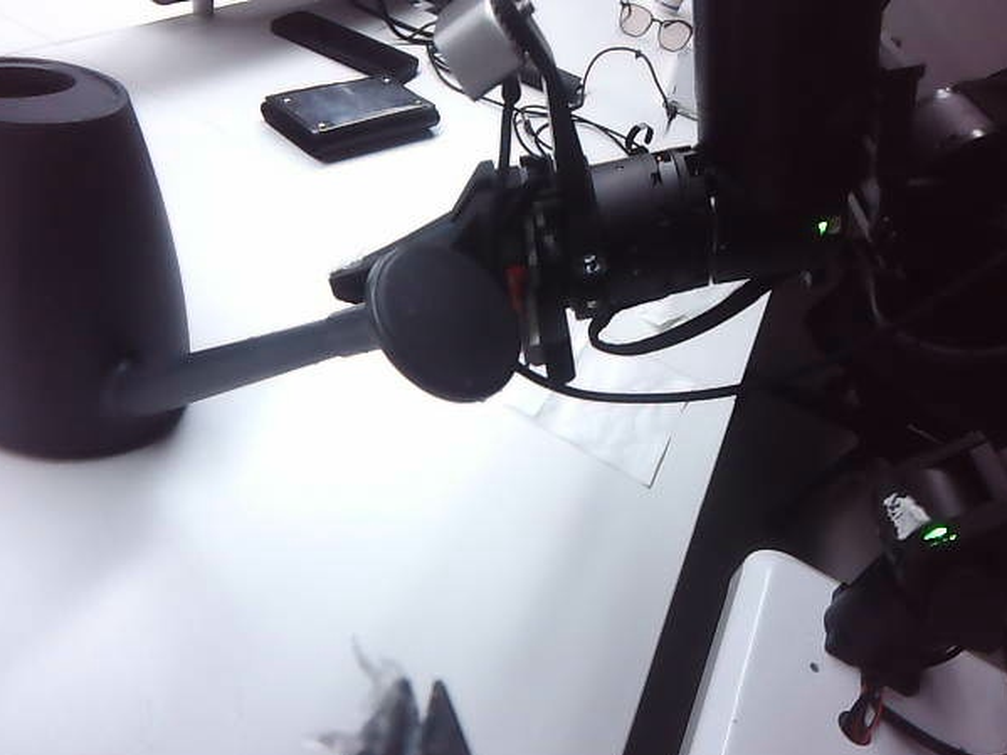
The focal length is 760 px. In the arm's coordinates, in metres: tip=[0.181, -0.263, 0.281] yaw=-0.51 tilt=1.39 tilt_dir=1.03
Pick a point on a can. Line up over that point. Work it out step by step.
Can: at (41, 253)
Where the gripper would land: below the image
Offset right in the image ~ -0.173 m
Offset up in the image ~ 0.252 m
Image right, in the arm's axes = (cos(yaw), sin(yaw)) = (cos(-0.51), sin(-0.51)) = (0.873, -0.488)
Image up, in the arm's axes = (-sin(yaw), cos(yaw)) = (0.488, 0.873)
Move = offset right * image right + offset up * image up = -0.173 * (0.873, -0.488) + 0.252 * (0.488, 0.873) = (-0.028, 0.304) m
Target = tip + move = (0.181, -0.263) + (-0.028, 0.304) = (0.153, 0.041) m
Distance to move = sqrt((-0.028)**2 + 0.304**2) = 0.305 m
Already lined up (within 0.02 m)? 0.305 >= 0.02, so no
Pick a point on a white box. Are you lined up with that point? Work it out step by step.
White box: at (779, 673)
Where the gripper would land: below the image
Offset right in the image ~ 0.232 m
Offset up in the image ~ 0.195 m
Image right, in the arm's axes = (cos(yaw), sin(yaw)) = (cos(-0.51), sin(-0.51)) = (0.873, -0.488)
Image up, in the arm's axes = (-sin(yaw), cos(yaw)) = (0.488, 0.873)
Move = offset right * image right + offset up * image up = 0.232 * (0.873, -0.488) + 0.195 * (0.488, 0.873) = (0.298, 0.057) m
Target = tip + move = (0.181, -0.263) + (0.298, 0.057) = (0.479, -0.206) m
Distance to move = sqrt(0.298**2 + 0.057**2) = 0.303 m
Lined up (within 0.02 m)? 0.303 >= 0.02, so no
